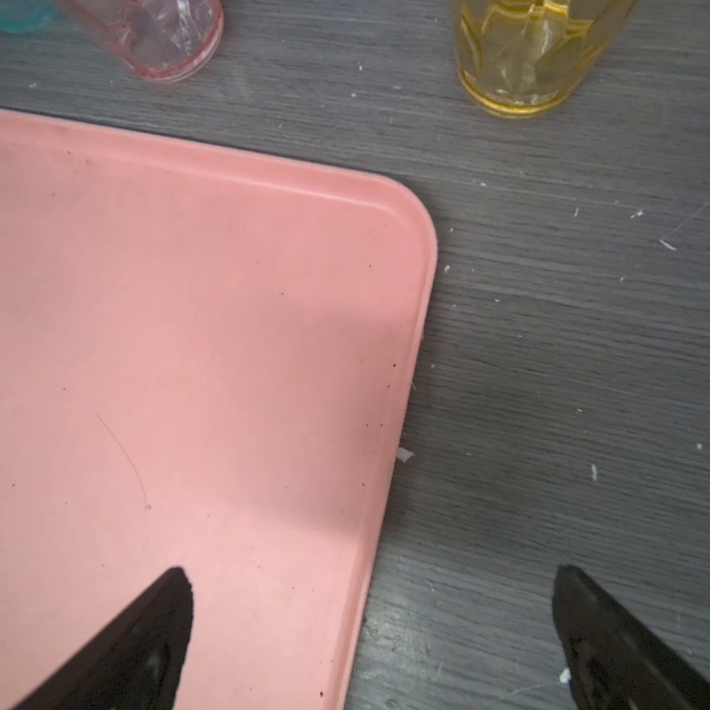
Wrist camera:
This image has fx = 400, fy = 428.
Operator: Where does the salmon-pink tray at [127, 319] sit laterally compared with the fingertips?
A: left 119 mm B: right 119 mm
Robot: A
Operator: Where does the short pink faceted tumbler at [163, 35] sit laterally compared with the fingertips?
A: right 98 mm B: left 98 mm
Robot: B
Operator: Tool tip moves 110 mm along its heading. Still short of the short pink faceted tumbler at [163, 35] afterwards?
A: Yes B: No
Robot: A
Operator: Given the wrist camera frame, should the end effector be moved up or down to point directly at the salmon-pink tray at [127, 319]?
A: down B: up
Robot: B
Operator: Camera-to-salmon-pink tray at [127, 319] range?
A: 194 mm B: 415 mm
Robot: A
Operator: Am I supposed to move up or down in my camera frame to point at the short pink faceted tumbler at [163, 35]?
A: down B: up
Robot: B
